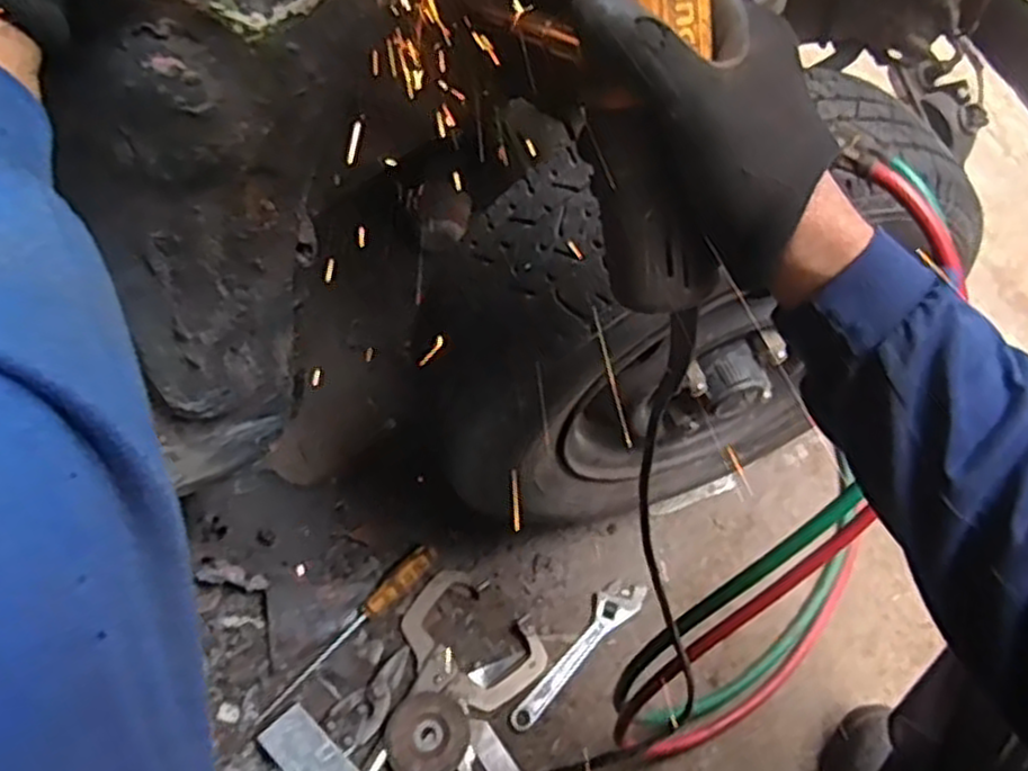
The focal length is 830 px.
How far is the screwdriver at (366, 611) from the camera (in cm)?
89.4
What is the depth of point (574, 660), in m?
0.899
